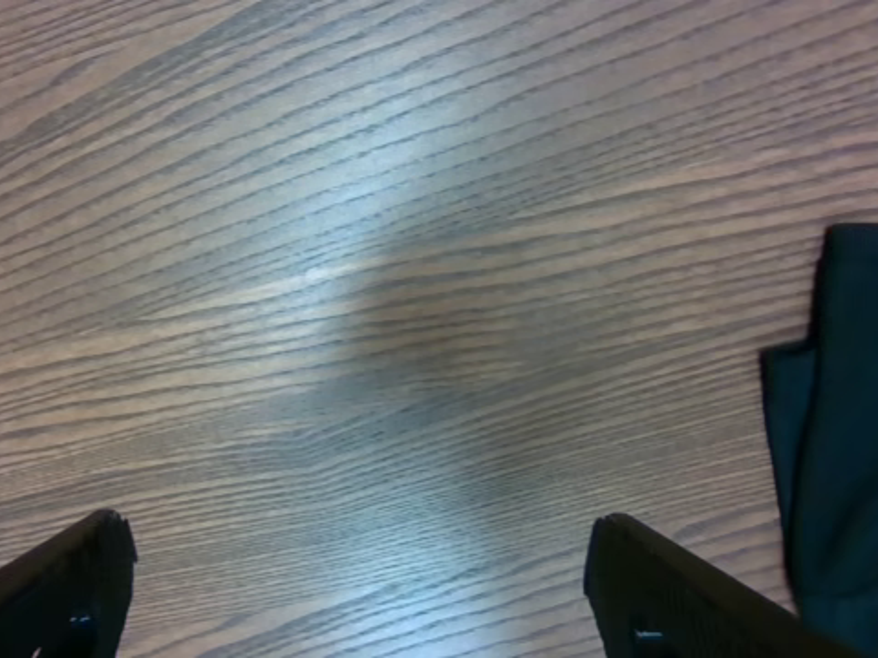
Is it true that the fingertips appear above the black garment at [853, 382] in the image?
No.
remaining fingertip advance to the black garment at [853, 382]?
15.6 cm more.
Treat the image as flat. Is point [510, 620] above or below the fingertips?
Point [510, 620] appears below the fingertips in the image.
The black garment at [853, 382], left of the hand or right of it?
Easy: right.
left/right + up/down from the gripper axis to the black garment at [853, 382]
It's 21.8 cm right and 5.9 cm down.
